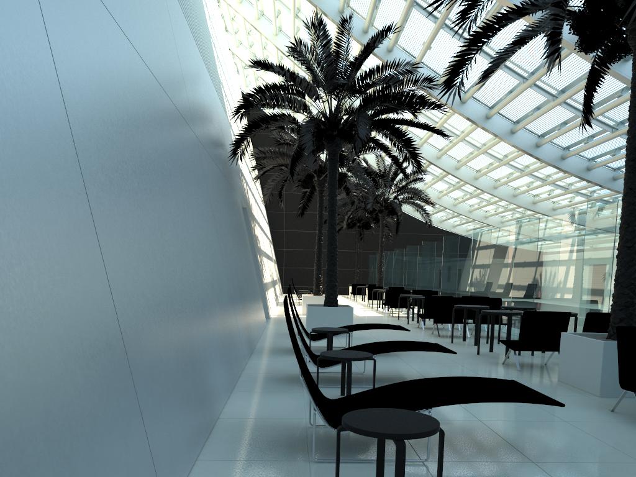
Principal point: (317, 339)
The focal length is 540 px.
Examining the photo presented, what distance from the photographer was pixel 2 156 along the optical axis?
6.37ft

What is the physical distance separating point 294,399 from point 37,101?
3960 millimetres

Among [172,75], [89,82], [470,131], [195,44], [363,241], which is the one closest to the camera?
[89,82]

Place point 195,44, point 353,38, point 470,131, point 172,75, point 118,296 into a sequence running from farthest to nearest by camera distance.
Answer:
point 470,131 > point 353,38 > point 195,44 > point 172,75 > point 118,296

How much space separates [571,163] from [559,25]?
14.4 meters

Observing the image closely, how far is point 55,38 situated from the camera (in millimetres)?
2735

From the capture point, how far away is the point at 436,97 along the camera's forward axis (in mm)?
17546

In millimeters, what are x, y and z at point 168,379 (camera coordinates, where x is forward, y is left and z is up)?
(3534, 979, -260)

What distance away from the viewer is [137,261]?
3.39 metres

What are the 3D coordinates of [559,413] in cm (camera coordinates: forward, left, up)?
(544, -242, -74)

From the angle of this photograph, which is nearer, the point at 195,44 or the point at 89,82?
the point at 89,82

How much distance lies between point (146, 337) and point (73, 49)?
1.64 metres

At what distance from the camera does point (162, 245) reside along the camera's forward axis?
415 cm

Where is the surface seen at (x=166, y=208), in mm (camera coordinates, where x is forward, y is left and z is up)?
(4578, 1279, 1101)

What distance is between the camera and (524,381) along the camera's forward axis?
7131mm

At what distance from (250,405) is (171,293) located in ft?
5.69

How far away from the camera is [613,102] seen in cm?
1350

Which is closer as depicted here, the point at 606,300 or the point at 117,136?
the point at 117,136

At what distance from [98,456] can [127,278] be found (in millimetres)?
1215

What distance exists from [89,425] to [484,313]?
8108 millimetres

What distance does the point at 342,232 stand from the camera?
36.4 meters

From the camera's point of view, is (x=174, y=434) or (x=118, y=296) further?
(x=174, y=434)

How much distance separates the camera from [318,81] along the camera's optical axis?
1093 cm
